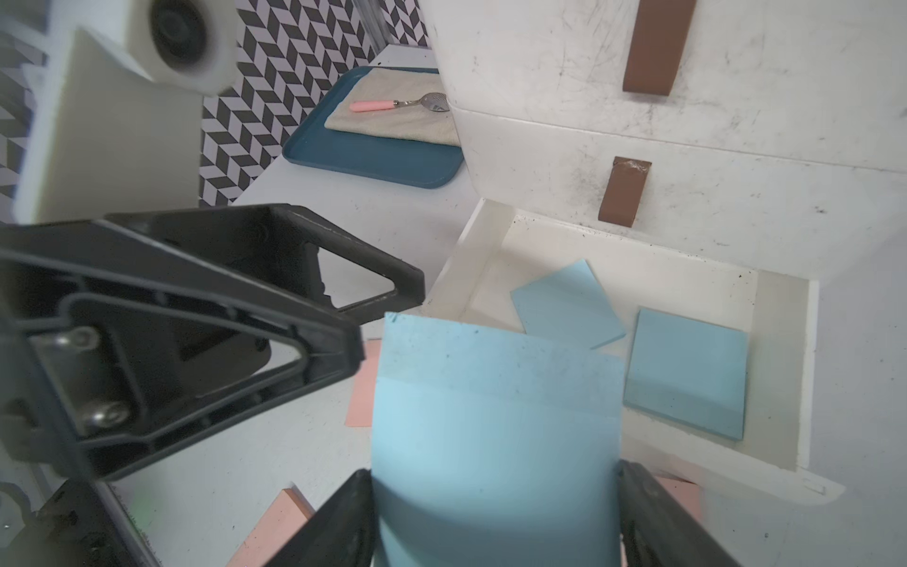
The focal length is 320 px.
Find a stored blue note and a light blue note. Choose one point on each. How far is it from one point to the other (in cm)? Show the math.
Stored blue note: at (565, 312), depth ≈ 28.8 cm
Light blue note: at (496, 424), depth ≈ 8.5 cm
Difference in the image plane ≈ 8.2 cm
Depth difference = 28.8 - 8.5 = 20.3 cm
Straight-line distance = sqrt(difference in the image plane^2 + depth difference^2) = sqrt(8.2^2 + 20.3^2) = 21.9 cm
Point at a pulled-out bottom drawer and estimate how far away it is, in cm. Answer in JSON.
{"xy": [515, 244], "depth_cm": 33.1}
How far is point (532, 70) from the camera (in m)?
0.159
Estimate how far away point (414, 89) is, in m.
0.472
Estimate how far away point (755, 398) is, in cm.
22.2
